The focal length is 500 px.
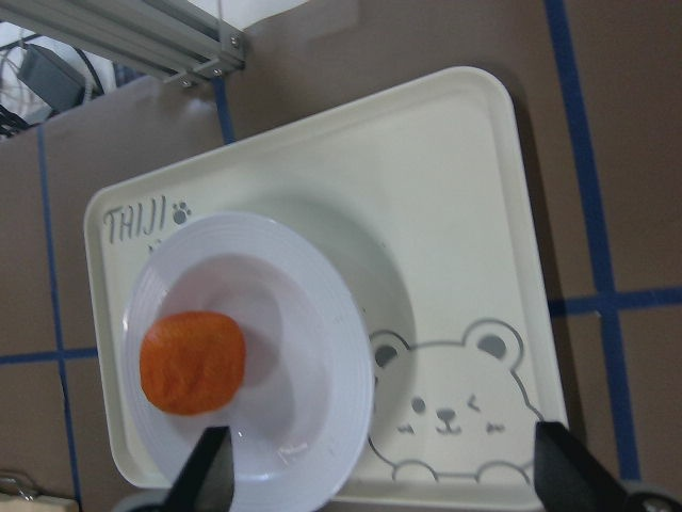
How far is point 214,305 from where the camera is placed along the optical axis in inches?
15.82

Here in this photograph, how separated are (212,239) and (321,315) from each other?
0.106 m

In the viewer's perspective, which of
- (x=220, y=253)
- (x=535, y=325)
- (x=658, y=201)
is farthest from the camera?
(x=220, y=253)

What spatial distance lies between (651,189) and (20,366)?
0.598m

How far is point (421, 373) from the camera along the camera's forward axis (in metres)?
0.320

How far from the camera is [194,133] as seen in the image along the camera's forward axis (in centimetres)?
40.9

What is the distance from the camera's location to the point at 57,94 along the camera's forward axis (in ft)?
1.847

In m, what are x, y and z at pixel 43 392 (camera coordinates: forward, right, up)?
(0.514, -0.312, -0.141)

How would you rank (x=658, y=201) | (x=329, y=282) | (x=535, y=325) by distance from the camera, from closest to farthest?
(x=658, y=201) < (x=535, y=325) < (x=329, y=282)

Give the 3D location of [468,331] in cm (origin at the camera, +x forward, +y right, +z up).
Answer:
(30.5, 7.7, -4.6)

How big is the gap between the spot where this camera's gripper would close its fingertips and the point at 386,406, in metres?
0.179

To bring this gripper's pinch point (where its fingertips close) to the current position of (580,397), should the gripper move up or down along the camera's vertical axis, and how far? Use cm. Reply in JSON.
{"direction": "down", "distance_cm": 2.2}

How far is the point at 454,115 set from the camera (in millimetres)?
306

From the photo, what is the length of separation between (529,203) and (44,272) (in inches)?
18.64

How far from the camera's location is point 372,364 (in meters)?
0.309

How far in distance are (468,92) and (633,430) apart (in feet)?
0.697

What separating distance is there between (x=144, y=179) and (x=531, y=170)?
313 mm

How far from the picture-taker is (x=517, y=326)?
29.1cm

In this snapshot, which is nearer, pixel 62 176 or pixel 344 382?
pixel 344 382

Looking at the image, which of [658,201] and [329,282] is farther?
[329,282]

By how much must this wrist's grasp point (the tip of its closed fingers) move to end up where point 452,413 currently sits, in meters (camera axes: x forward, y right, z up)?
(0.151, 0.057, -0.041)

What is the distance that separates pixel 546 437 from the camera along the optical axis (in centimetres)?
13.6

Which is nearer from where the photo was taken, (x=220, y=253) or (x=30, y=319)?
(x=220, y=253)

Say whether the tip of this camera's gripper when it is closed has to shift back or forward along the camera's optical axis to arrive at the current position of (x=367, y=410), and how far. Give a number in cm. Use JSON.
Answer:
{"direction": "forward", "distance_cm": 15.1}

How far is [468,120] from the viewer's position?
302 millimetres

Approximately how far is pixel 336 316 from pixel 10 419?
452mm

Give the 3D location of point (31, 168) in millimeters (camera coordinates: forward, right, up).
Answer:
(516, -326, 92)
